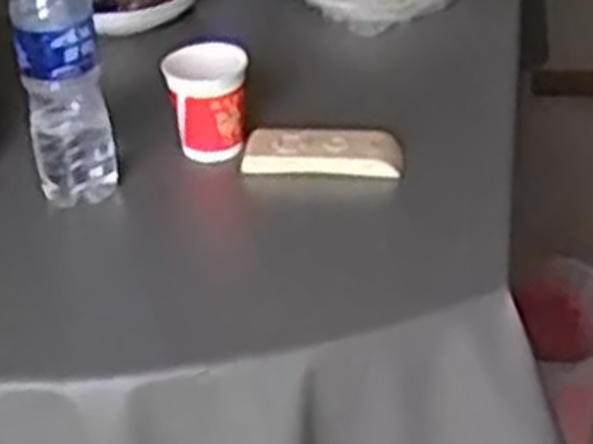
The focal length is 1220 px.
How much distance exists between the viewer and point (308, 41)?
1.251 m

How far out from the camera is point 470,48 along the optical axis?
124.6cm

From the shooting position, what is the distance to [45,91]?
0.942 m

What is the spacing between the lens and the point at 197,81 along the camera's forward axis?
99.7 centimetres

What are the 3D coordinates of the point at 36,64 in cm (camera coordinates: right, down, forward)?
(-19.8, -12.0, 92.4)

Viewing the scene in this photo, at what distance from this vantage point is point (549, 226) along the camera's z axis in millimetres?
2141

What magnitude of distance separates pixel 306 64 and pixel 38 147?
1.149 ft

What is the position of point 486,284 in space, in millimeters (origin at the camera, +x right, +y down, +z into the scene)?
(138, 46, 900)

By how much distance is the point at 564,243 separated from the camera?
2136 millimetres

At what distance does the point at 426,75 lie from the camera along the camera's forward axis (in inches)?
48.28

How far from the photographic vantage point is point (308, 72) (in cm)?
121.7

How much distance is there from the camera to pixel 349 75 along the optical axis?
1.220 meters

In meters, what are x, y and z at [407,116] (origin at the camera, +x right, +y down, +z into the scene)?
(0.107, -0.101, 1.190)
